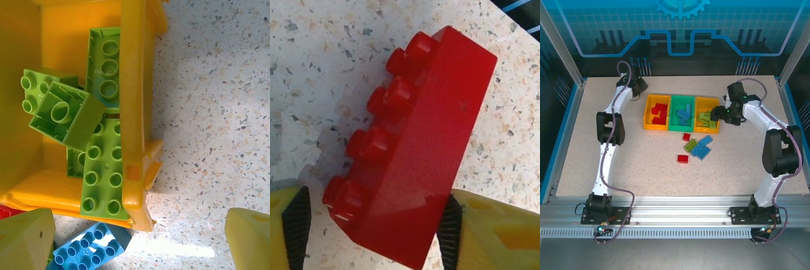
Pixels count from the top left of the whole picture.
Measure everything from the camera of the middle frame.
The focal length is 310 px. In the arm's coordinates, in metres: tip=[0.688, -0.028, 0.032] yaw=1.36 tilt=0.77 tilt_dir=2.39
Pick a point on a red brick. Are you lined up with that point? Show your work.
Red brick: pixel (420, 147)
Spot straight below the gripper: (373, 203)
Offset right in the picture ≈ 0.006 m
Offset up in the picture ≈ 0.018 m
Picture right, in the arm's axes = (cos(yaw), sin(yaw)) = (cos(1.36), sin(1.36)) = (0.209, 0.978)
Picture up, in the arm's axes = (-sin(yaw), cos(yaw)) = (-0.978, 0.209)
Move = offset right × picture right + offset up × picture up = 0.006 × (0.209, 0.978) + 0.018 × (-0.978, 0.209) = (-0.016, 0.010) m
Target = tip + move = (0.688, -0.028) + (-0.016, 0.010) = (0.672, -0.018) m
Length of the move = √((-0.016)² + 0.010²) = 0.019 m
Lined up (within 0.02 m)? 0.019 < 0.02, so yes
